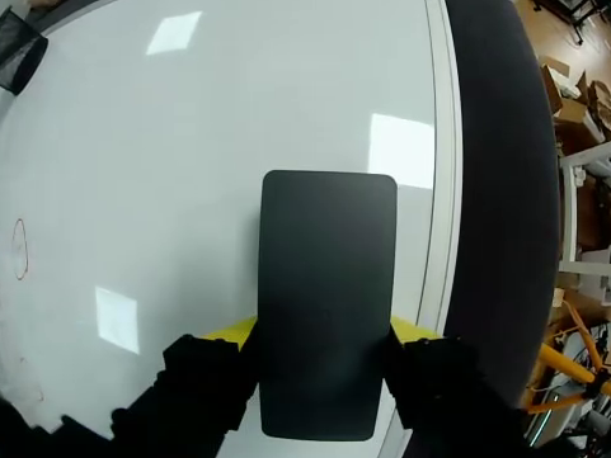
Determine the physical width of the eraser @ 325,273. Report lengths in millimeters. 46mm
